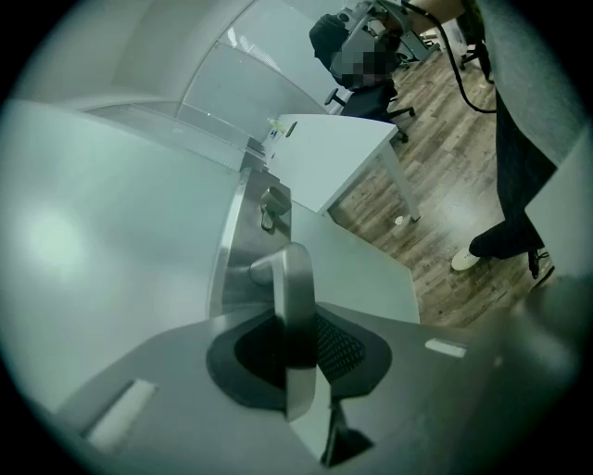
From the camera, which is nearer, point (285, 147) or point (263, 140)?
point (285, 147)

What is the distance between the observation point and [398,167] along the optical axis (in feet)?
1.36

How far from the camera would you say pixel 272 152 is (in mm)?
1161

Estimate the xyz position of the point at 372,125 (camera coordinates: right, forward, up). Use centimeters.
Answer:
(23.8, 34.9, 34.5)

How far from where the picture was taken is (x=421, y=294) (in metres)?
0.56

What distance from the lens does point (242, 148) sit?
113.1cm

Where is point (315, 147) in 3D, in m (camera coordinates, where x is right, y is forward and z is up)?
(0.082, 0.577, 0.391)

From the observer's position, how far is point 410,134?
0.80 meters

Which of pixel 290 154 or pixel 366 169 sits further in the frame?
pixel 366 169

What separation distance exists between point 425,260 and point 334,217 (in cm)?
78.5

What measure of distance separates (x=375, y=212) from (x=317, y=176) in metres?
0.65

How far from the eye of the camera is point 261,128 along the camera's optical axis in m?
1.81

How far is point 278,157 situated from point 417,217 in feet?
3.35

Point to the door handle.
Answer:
[295, 277]

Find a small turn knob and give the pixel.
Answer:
(270, 209)

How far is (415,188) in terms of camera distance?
0.73m

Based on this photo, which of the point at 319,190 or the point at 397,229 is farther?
the point at 397,229

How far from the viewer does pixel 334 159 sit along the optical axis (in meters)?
0.45

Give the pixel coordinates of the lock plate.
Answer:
[244, 236]

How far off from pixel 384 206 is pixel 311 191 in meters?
0.68
